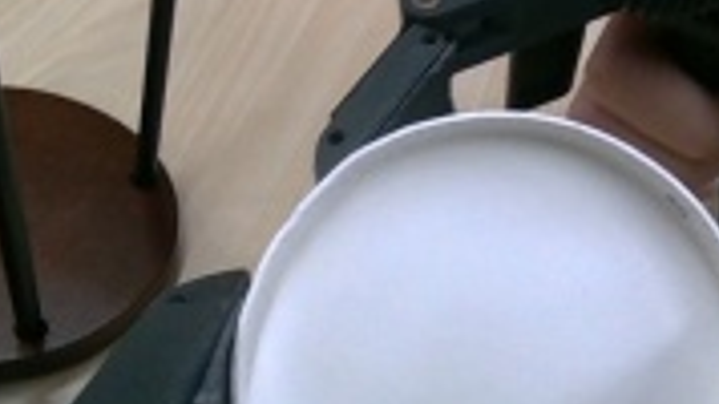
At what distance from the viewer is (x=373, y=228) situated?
0.088 metres

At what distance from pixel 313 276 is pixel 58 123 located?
22.6cm

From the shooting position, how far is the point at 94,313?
0.245m

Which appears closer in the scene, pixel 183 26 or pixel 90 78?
pixel 90 78

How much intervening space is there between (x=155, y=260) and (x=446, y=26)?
13.0 cm

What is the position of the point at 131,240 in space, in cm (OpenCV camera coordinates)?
(-6.8, 1.2, 26.5)

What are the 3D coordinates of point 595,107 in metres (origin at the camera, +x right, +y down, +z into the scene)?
(0.059, -0.023, 0.218)

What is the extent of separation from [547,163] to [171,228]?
0.199m

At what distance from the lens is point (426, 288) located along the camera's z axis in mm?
86

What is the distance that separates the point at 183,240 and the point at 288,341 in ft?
0.668

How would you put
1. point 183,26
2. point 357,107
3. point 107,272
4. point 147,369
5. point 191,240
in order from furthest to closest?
1. point 183,26
2. point 191,240
3. point 107,272
4. point 357,107
5. point 147,369

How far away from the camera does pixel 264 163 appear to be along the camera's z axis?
315 mm

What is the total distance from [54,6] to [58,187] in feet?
0.354

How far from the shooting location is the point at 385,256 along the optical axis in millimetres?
87

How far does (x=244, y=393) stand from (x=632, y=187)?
0.043 metres

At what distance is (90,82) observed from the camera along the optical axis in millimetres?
325

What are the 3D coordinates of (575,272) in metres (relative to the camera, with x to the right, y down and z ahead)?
(0.021, 0.007, 0.085)

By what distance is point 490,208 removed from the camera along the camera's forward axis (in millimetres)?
87

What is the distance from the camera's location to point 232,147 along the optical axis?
0.318m

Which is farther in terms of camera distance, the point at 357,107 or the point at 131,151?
the point at 131,151

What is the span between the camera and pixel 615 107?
0.211 metres

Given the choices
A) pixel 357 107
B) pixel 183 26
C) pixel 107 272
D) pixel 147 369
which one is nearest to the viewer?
pixel 147 369

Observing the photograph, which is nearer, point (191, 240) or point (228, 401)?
point (228, 401)
